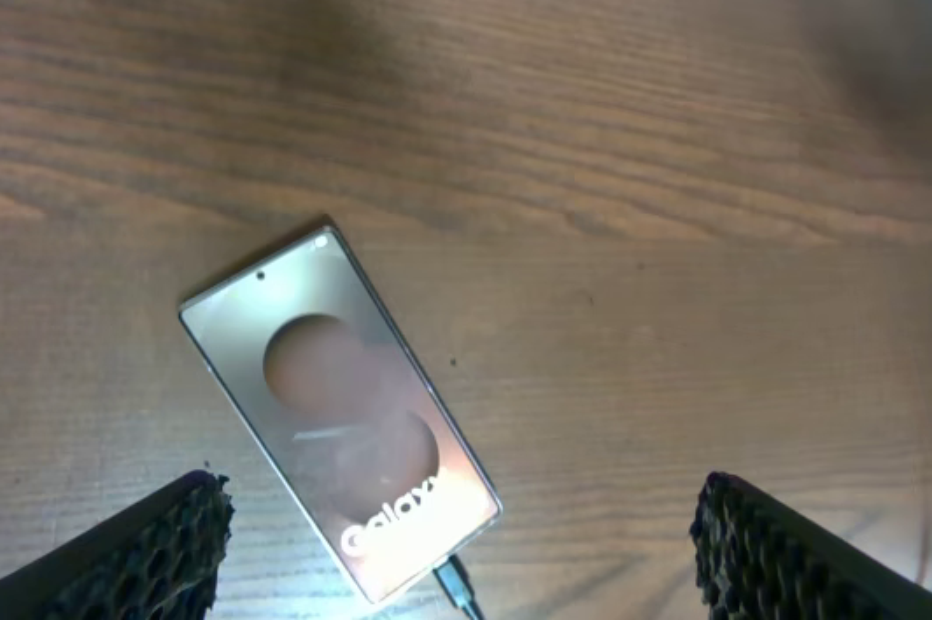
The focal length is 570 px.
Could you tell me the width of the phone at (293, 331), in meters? Probably around 0.079 m.
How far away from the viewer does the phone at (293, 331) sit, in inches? Approximately 10.1 in.
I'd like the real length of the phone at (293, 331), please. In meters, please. It's 0.165 m long.
